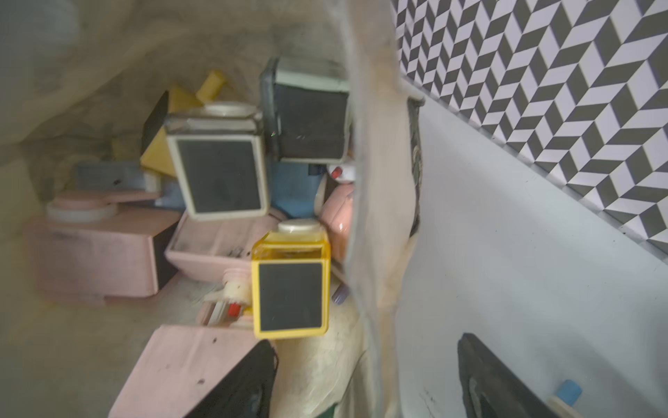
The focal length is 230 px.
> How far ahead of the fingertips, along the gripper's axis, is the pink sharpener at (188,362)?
2.7 centimeters
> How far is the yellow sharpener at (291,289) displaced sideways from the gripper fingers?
left: 3.4 centimeters
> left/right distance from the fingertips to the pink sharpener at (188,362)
left: 9.8 centimeters
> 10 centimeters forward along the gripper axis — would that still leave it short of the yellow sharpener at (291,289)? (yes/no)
no
